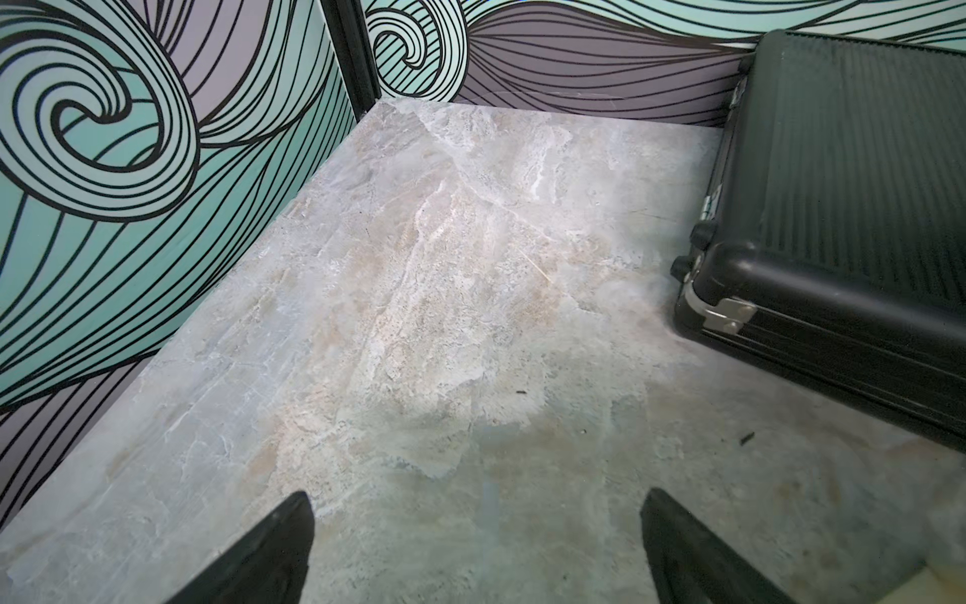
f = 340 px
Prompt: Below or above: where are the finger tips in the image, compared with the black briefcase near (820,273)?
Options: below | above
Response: below

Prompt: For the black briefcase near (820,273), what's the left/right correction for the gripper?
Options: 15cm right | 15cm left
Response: 15cm right

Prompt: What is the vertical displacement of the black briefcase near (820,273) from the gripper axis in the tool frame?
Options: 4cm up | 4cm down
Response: 4cm up

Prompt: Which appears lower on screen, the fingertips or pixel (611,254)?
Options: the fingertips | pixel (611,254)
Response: the fingertips

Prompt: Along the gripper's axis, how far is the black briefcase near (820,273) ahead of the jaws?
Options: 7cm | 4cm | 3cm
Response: 7cm

